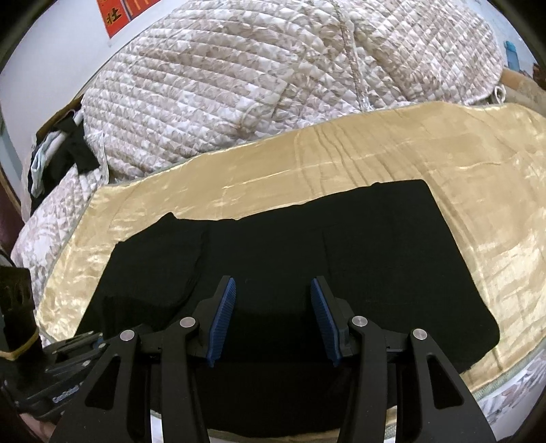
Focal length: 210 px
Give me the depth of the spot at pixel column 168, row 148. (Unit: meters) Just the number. 0.487
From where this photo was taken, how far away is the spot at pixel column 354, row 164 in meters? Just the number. 0.253
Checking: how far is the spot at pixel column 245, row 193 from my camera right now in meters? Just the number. 0.280
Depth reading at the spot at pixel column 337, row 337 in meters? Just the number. 0.069
